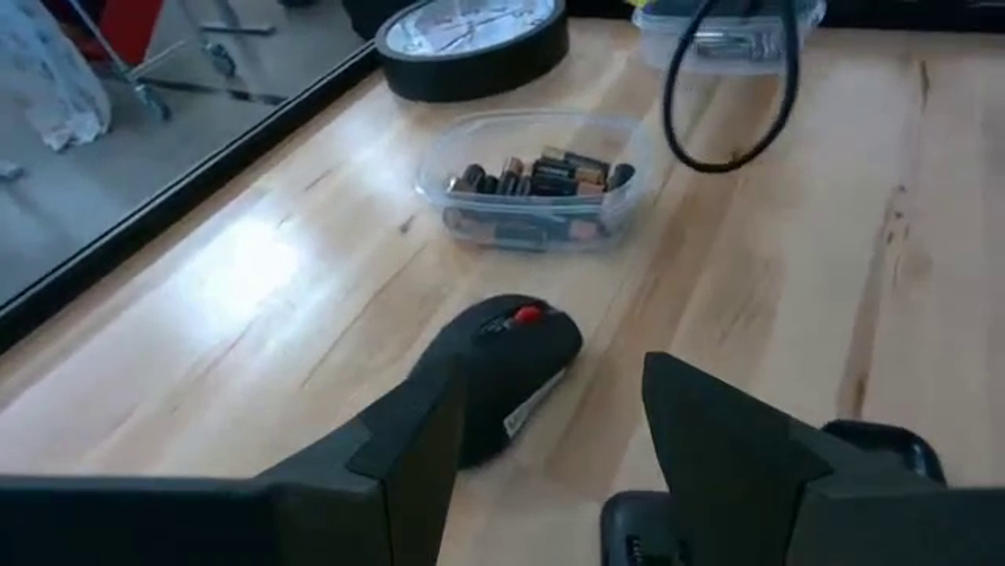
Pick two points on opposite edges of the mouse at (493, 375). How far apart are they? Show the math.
Actual size: about 5.9 cm
Opposite edges: (438, 332), (535, 408)
Size in pixels = sqrt((535 - 438)^2 + (408 - 332)^2) = 123 px
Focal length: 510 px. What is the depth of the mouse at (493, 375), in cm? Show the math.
Depth = focal length * actual size / size in pixels = 510 * 5.9 / 123 = 24.5 cm
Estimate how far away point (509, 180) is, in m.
0.35
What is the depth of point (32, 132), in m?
2.90
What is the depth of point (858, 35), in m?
0.45
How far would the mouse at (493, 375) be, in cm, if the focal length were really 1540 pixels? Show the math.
Depth = focal length * actual size / size in pixels = 1540 * 5.9 / 123 = 73.9 cm
